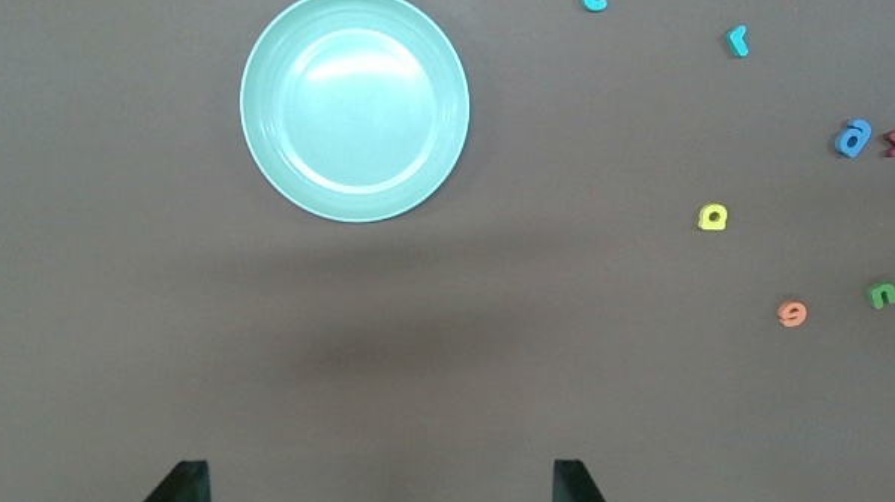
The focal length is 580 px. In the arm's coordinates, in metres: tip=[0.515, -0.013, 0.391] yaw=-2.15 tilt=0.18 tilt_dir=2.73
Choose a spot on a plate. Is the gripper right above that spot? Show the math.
Plate: at (353, 96)
Spot straight below the gripper: (394, 216)
Gap right in the picture ≈ -0.033 m
Gap up in the picture ≈ 0.106 m
Picture right, in the arm's axes = (cos(yaw), sin(yaw)) = (cos(-2.15), sin(-2.15)) = (-0.547, -0.837)
Picture up, in the arm's axes = (-sin(yaw), cos(yaw)) = (0.837, -0.547)
Move = gap right × picture right + gap up × picture up = -0.033 × (-0.547, -0.837) + 0.106 × (0.837, -0.547) = (0.107, -0.030) m
Target = tip + move = (0.515, -0.013) + (0.107, -0.030) = (0.622, -0.043) m
Distance to move = √(0.107² + (-0.030)²) = 0.111 m
Lined up (within 0.02 m)? 0.111 ≥ 0.02, so no
